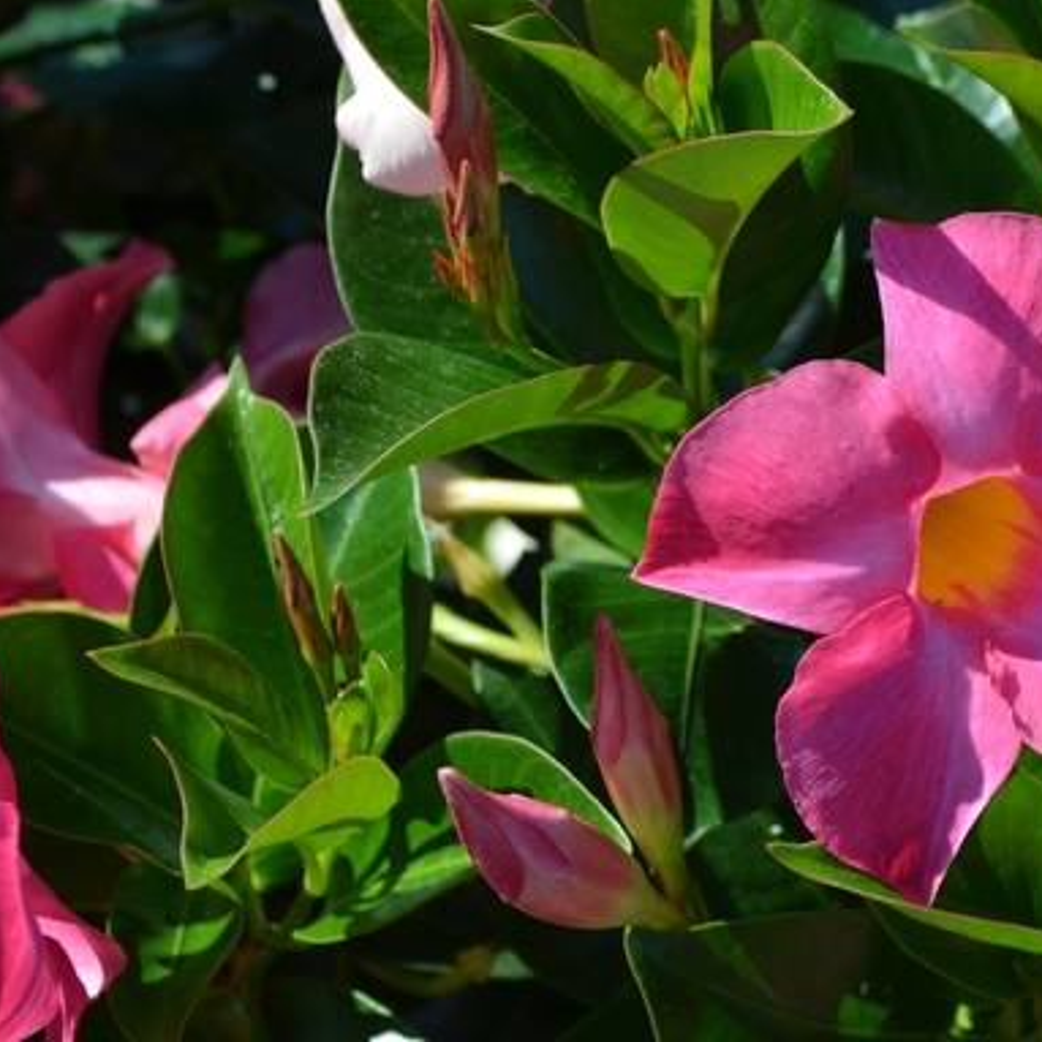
I want to know how far the spot at column 763, row 850 is from the camera. [millimetres] Just the number.
Answer: 370
For this image, is the green leaf at column 458, row 406 less than 200 millimeters away from the camera? Write 1 for yes and 0 for no.
Answer: 0
What's the camera's distance to the flower corolla tube at column 991, row 542, in millimetres? Just the number.
Answer: 335
The spot at column 852, row 784 — depth, in millimetres? Just the number.
Answer: 304
Distance from camera to the spot at column 303, row 738: does it exceed 700 millimeters? Write 1 for yes and 0 for no.
Answer: 0
Guess how far the spot at column 540, row 229 is from the lens. [millimetres] Just the number.
Answer: 378
Judging from the image, how far is the green leaf at column 458, row 406 from the spot at column 303, row 738, in millimetres? Just the number.
Answer: 62
For the log: distance between the spot at column 540, row 229 and the flower corolla tube at column 991, row 542, in millimetres? Just the number.
Answer: 83
